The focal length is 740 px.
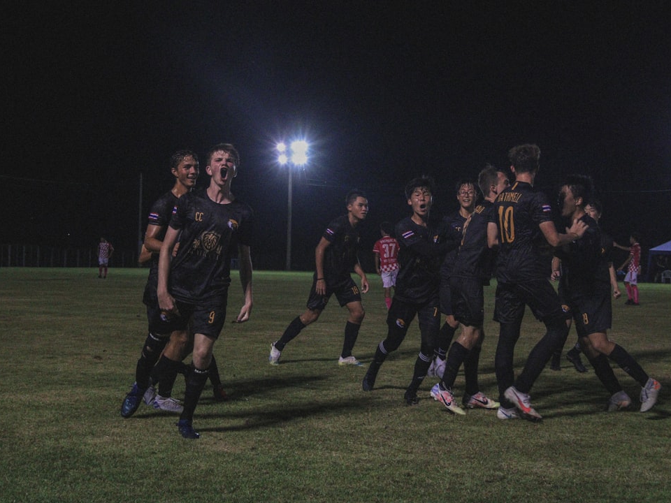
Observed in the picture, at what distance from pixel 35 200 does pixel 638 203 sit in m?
56.6

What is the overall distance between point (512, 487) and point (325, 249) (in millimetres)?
5487

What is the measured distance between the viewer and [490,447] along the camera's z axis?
207 inches

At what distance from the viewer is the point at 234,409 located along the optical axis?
649cm

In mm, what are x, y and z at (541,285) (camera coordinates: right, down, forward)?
(1707, 281, 6124)

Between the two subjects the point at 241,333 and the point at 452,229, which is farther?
the point at 241,333

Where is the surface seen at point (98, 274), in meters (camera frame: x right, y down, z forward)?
(-14.08, 1.35, 43.42)

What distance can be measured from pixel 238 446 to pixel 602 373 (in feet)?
11.9

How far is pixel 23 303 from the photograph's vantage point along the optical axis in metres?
18.4

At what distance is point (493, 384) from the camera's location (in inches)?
315

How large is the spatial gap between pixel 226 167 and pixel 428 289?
2.76 metres

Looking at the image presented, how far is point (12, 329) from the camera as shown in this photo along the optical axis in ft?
40.9

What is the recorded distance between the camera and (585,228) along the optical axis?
6.47 metres

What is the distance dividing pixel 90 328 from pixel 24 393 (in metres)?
6.10

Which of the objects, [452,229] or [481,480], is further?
[452,229]

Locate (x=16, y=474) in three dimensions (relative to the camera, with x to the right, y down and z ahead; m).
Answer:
(-1.91, 1.33, 4.36)

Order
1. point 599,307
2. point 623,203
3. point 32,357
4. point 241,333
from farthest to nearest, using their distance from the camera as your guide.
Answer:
point 623,203
point 241,333
point 32,357
point 599,307

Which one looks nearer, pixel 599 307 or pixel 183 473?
pixel 183 473

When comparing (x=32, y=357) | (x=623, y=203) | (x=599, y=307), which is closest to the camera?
(x=599, y=307)

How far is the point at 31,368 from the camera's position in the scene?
8409mm

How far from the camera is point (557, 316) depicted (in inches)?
242

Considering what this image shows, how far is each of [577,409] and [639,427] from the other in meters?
0.83

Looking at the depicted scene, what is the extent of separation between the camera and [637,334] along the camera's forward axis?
13.5 metres
